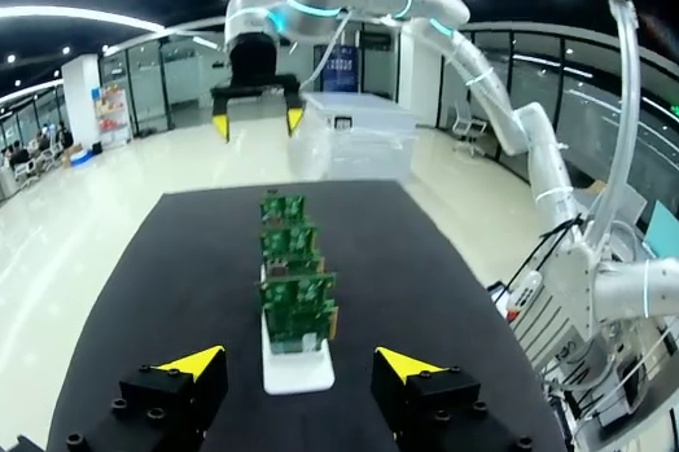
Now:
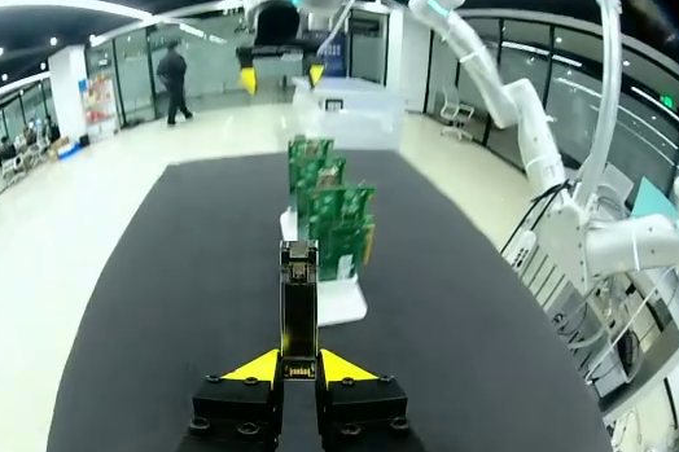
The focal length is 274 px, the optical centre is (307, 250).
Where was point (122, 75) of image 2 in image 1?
[135, 85]
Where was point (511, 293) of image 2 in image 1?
[499, 358]
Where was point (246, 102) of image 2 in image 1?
[259, 116]
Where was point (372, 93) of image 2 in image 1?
[382, 111]
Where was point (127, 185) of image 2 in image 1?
[136, 198]
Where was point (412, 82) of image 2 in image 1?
[424, 97]
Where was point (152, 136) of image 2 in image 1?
[164, 147]
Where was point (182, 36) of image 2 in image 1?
[195, 48]
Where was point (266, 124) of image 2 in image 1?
[277, 140]
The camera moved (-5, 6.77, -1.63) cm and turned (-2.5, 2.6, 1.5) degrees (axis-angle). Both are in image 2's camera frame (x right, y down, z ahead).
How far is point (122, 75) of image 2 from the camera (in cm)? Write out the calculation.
In image 1: (135, 85)
Lens distortion: too large to triangulate
Estimated depth: about 364.5 cm
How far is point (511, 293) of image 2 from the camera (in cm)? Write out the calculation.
In image 1: (499, 358)
Lens distortion: too large to triangulate
Estimated depth: about 33.2 cm
